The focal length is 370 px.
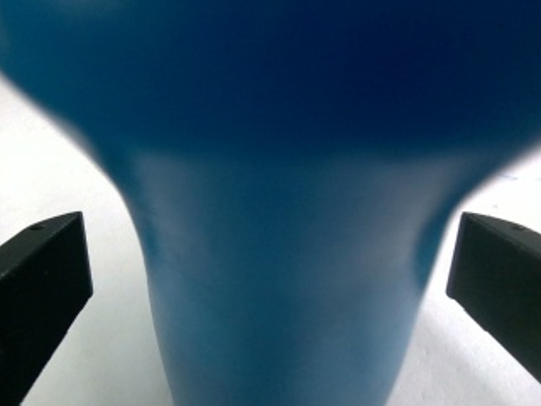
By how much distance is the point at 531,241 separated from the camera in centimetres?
8.2

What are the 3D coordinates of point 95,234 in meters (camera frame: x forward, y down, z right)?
(0.188, 0.017, -0.093)

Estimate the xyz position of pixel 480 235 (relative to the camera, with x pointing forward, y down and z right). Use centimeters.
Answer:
(9.0, 0.8, 4.8)

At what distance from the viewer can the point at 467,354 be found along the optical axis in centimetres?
14.9

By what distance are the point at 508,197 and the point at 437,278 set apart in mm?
77

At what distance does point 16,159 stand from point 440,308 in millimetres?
263

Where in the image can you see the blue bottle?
(274, 279)

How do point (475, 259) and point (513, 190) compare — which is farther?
point (513, 190)

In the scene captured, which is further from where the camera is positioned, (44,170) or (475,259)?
(44,170)

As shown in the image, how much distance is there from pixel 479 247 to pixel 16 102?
0.338 metres

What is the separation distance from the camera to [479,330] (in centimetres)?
15.6

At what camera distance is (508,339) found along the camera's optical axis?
0.277ft

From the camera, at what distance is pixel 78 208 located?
0.201m

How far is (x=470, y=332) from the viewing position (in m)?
0.156

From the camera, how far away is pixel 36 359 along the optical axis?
2.64 inches

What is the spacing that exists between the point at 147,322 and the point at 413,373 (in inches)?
4.23

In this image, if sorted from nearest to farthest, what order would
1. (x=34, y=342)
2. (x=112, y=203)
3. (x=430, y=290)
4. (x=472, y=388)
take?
(x=34, y=342) < (x=472, y=388) < (x=430, y=290) < (x=112, y=203)

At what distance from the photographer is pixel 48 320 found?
2.81 inches
